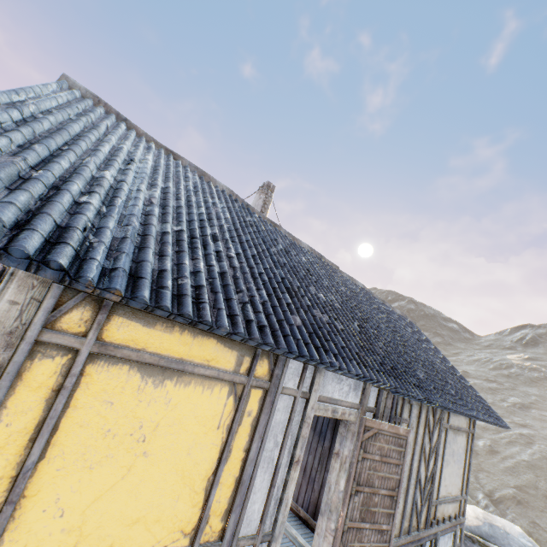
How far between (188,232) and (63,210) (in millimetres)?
1451

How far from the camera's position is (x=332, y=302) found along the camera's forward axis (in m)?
5.51

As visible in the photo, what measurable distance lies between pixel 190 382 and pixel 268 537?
2.44m

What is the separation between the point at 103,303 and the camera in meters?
2.40

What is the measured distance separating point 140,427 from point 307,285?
3442 millimetres

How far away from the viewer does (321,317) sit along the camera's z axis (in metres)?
4.36

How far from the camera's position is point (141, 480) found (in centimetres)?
261

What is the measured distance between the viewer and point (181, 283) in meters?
2.51

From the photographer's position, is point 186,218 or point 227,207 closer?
point 186,218

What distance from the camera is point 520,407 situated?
157ft

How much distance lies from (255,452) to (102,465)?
1.68 m

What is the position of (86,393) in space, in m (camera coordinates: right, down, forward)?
(-1.60, 1.03, 2.34)

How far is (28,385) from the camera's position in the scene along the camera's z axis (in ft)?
6.93

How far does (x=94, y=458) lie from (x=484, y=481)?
41.5 metres

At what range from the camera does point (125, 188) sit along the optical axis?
3.13 metres

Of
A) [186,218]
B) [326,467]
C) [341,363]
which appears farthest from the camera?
[326,467]

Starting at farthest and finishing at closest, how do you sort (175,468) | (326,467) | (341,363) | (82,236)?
1. (326,467)
2. (341,363)
3. (175,468)
4. (82,236)

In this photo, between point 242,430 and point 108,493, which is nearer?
point 108,493

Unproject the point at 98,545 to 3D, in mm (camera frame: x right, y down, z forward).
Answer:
(-1527, 2377, 2389)

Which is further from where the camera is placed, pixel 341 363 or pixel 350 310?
pixel 350 310

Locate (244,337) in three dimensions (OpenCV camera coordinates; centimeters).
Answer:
(-28, 60, 260)

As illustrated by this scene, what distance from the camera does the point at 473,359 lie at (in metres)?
73.4

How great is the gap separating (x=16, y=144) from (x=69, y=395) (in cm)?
226
